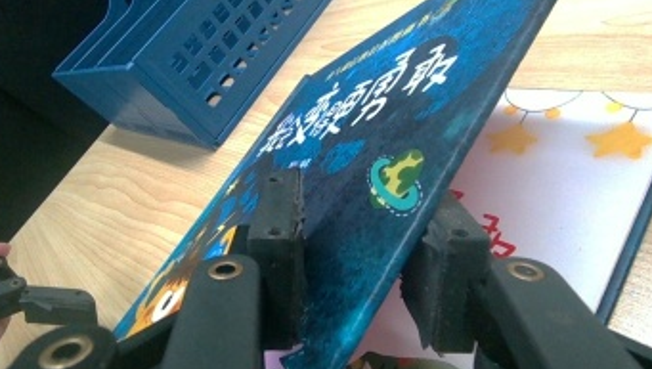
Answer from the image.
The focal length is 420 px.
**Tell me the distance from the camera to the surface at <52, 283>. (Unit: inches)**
13.7 inches.

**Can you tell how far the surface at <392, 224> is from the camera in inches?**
3.3 inches.

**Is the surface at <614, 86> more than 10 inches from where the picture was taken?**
No.

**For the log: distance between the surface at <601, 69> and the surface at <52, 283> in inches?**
16.3 inches.

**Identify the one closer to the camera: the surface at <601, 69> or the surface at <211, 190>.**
The surface at <601, 69>.

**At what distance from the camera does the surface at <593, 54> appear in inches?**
7.5 inches.

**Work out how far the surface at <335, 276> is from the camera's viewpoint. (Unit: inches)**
3.4 inches.

